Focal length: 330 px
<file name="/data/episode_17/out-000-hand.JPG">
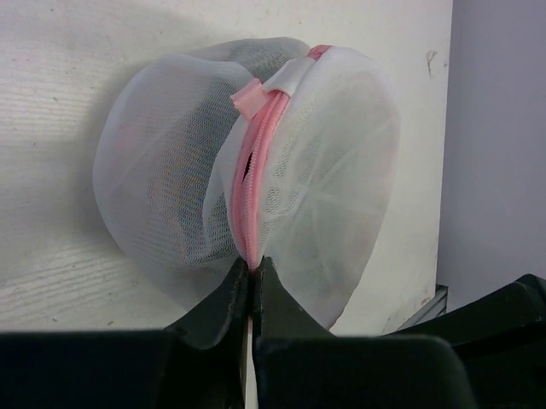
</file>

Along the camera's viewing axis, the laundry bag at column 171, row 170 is sixteen centimetres out.
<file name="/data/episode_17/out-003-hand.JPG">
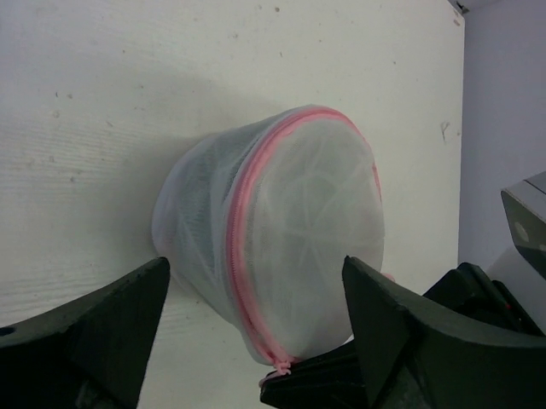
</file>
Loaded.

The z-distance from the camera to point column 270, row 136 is seventeen centimetres.
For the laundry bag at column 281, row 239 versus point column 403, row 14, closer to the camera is the laundry bag at column 281, row 239.
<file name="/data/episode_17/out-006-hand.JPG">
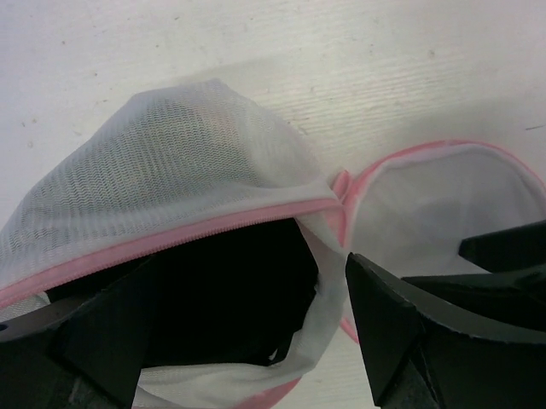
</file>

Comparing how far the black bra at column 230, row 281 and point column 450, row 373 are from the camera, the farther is the black bra at column 230, row 281.
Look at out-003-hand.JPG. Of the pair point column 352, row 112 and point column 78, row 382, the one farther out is point column 352, row 112.
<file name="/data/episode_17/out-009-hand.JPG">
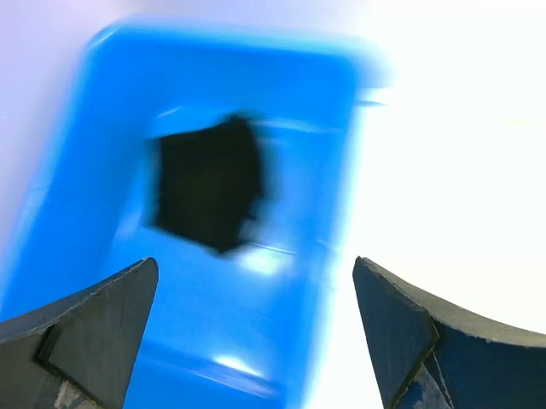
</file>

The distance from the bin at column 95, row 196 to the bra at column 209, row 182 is thirteen centimetres.
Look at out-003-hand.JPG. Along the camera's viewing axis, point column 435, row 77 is sixty-one centimetres out.
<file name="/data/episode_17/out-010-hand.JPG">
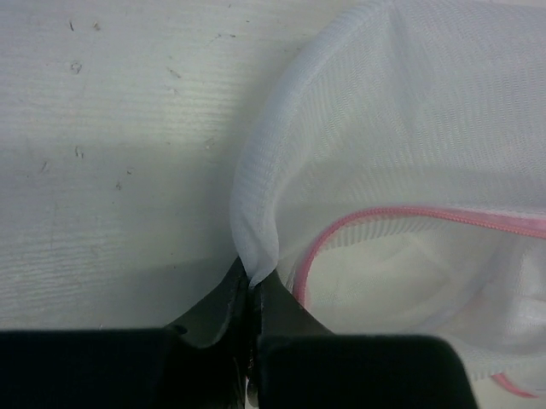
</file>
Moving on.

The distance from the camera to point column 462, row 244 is nineteen centimetres.
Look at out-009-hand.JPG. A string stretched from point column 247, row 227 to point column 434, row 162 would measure twenty-four centimetres.
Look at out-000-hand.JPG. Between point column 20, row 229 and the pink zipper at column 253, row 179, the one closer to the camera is the pink zipper at column 253, row 179.
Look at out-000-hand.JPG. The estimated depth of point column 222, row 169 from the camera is thirteen centimetres.
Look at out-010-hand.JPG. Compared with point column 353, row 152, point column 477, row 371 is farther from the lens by four centimetres.
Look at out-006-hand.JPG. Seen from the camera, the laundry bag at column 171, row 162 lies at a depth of twelve centimetres.
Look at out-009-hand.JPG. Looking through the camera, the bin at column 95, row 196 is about thirty-eight centimetres away.
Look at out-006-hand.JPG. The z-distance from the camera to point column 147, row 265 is thirteen centimetres.
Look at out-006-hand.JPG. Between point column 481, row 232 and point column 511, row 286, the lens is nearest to point column 511, row 286.
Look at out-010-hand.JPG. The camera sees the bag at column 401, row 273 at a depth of eighteen centimetres.
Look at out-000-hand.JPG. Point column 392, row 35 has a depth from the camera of forty-four centimetres.
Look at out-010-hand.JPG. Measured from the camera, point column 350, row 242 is sixteen centimetres away.
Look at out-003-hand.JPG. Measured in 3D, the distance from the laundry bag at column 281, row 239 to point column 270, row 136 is five centimetres.
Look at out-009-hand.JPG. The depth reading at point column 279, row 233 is forty centimetres.
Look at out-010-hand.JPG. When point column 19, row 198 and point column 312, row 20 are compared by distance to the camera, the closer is point column 19, row 198.
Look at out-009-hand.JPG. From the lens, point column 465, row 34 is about thirty-seven centimetres away.
